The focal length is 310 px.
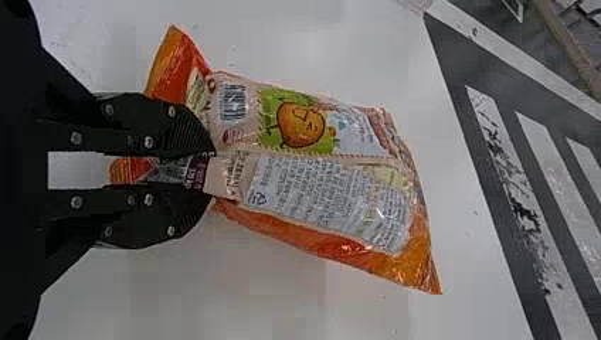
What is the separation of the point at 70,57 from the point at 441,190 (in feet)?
1.368

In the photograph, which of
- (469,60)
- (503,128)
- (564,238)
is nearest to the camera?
(564,238)

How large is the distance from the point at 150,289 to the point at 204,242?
0.046 meters

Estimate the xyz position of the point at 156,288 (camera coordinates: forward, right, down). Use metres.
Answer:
(0.200, -0.097, 0.078)

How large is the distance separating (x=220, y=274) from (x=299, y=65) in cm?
26.0

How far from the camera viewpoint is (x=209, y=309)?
209mm

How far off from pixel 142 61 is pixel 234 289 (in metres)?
0.211

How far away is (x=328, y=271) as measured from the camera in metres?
0.268

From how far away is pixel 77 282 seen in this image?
181 millimetres

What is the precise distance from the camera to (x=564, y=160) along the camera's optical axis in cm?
295.8

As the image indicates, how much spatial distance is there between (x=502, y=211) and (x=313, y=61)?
202.9 centimetres

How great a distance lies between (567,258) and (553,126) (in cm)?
177.5

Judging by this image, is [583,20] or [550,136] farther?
[583,20]

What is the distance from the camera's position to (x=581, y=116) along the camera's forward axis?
4.026 metres

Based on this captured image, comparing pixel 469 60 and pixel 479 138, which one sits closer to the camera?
pixel 479 138

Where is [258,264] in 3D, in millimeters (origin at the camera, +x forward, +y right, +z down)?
(240, -36, 75)

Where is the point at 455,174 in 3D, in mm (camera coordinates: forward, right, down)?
(439, 215, 9)

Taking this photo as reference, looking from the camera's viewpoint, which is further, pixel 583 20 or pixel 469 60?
pixel 583 20

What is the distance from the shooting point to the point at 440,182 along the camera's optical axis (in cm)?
41.2

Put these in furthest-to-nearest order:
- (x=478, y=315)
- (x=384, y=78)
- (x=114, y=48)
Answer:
(x=384, y=78) > (x=478, y=315) > (x=114, y=48)

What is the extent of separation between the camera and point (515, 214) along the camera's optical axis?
2009mm

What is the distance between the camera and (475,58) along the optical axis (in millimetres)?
2985

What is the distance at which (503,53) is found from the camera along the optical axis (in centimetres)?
357.4
